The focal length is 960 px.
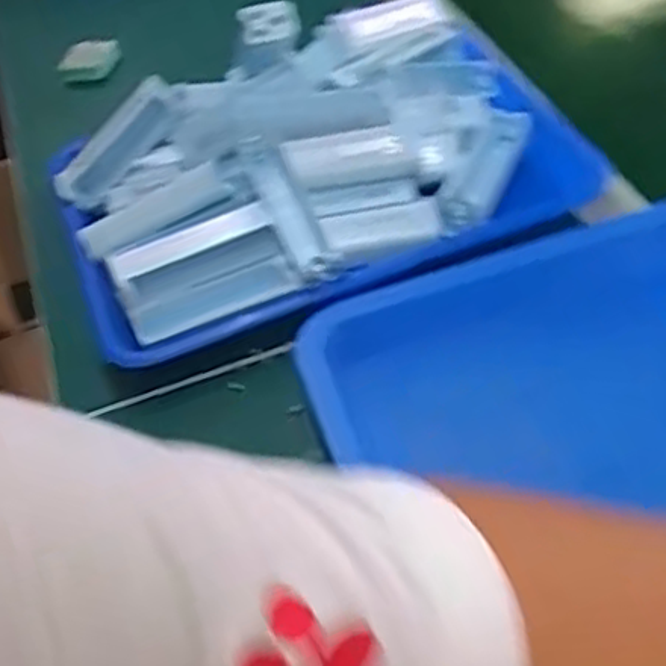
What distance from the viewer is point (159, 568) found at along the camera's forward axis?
0.560ft

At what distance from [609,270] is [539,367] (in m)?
0.071

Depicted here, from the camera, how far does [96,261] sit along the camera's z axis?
0.613 metres

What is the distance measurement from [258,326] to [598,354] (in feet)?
0.667

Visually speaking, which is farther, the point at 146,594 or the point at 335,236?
the point at 335,236

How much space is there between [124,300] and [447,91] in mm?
267

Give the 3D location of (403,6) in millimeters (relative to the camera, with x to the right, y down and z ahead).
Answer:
(50, -233, 688)

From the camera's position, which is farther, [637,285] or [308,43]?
[308,43]

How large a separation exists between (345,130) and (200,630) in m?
0.480

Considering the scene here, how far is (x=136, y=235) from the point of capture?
610 millimetres

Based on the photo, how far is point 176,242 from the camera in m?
0.572

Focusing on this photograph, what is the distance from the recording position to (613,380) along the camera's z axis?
58.8 cm

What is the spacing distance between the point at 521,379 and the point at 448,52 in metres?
0.247

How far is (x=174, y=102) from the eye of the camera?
652 millimetres

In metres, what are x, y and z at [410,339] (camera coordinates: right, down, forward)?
(0.045, 0.004, 0.562)

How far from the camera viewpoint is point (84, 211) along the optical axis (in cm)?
65.0

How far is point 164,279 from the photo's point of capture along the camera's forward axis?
0.566m

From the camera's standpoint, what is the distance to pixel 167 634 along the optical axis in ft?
0.550

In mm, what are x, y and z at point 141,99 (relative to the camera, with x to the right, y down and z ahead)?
(-131, -160, 646)

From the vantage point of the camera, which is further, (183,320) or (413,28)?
(413,28)

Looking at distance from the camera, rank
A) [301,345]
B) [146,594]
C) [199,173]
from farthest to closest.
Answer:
[199,173] → [301,345] → [146,594]

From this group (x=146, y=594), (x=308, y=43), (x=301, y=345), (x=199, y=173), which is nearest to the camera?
(x=146, y=594)

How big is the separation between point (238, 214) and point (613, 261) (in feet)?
0.718
